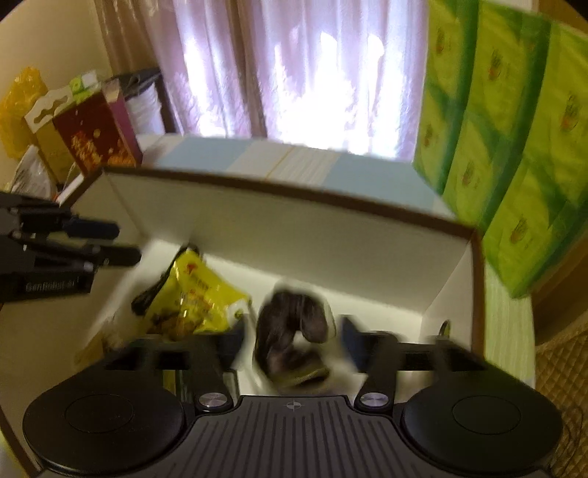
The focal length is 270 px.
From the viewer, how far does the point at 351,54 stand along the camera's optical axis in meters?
0.901

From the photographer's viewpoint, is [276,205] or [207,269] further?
[207,269]

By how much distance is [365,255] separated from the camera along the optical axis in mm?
190

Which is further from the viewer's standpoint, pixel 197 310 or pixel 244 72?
pixel 244 72

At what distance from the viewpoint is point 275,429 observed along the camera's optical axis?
0.158ft

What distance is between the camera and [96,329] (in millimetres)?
237

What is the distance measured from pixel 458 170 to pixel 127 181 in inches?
14.04

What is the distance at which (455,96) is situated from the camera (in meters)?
0.224

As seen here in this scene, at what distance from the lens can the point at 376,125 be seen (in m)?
1.123

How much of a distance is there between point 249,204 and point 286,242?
4.1cm

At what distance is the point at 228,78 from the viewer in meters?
1.106

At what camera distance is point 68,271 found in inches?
4.51

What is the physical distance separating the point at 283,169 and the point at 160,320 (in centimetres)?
25.7

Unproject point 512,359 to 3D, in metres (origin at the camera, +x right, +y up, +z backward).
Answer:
(0.210, -0.101, -0.186)

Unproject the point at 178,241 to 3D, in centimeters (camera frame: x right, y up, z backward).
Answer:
(-12.8, 1.4, -28.6)

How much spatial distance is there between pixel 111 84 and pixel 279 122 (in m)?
0.860

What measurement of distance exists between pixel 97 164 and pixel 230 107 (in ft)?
3.466

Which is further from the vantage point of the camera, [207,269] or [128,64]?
[128,64]

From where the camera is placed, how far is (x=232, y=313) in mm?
239

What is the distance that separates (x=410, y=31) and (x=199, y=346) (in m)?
1.174

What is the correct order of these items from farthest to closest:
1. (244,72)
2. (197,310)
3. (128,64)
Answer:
(128,64)
(244,72)
(197,310)

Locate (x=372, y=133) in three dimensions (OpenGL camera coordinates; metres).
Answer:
(0.364, 0.565, -1.164)

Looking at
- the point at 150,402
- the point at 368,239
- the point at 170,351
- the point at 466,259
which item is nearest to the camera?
the point at 150,402
